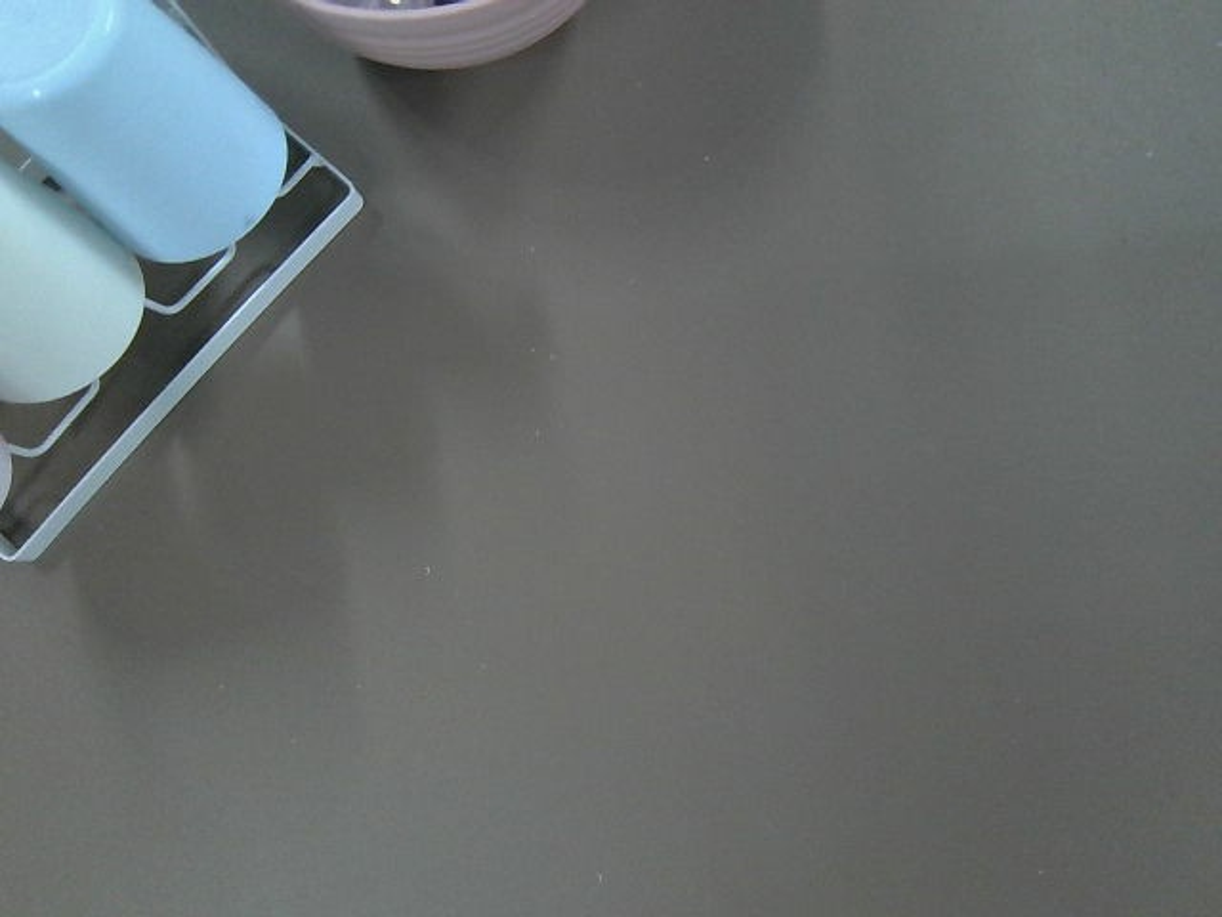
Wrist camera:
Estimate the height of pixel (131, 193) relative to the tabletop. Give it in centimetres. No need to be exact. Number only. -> 11
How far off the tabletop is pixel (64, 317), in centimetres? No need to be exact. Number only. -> 11
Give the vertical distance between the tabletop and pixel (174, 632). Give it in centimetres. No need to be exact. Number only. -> 0
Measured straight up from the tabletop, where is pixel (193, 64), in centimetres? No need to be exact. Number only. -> 13
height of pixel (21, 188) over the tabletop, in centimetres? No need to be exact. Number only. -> 13
